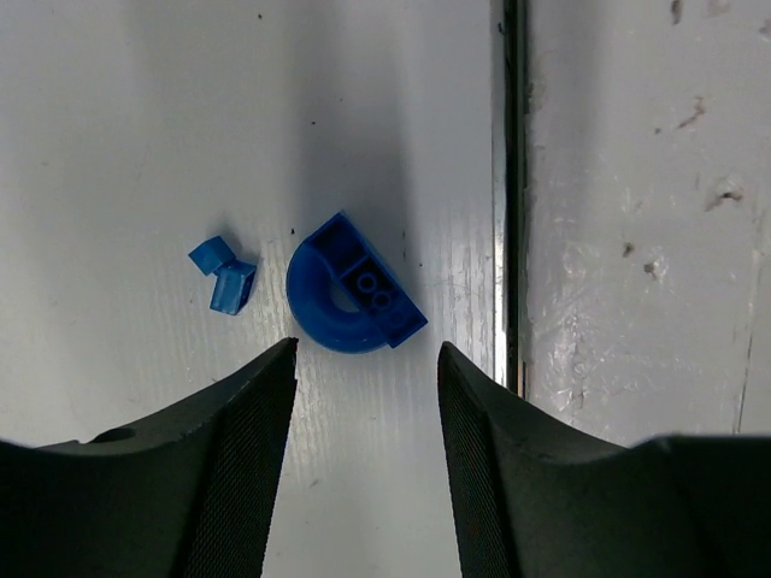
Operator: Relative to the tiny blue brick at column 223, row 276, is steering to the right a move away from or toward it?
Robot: away from
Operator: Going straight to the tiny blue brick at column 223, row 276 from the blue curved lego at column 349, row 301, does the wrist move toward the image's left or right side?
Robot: left
